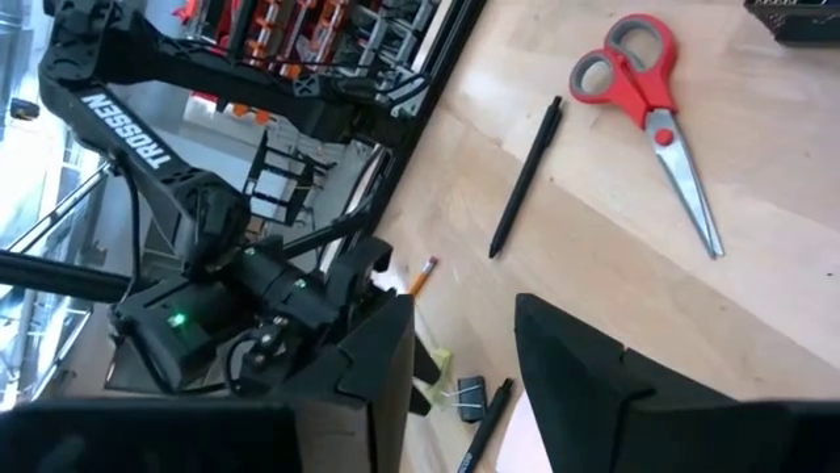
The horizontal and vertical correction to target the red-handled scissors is thirteen centimetres right and five centimetres up.
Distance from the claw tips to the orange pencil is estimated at thirty-six centimetres.
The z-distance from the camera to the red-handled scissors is twenty-seven centimetres.
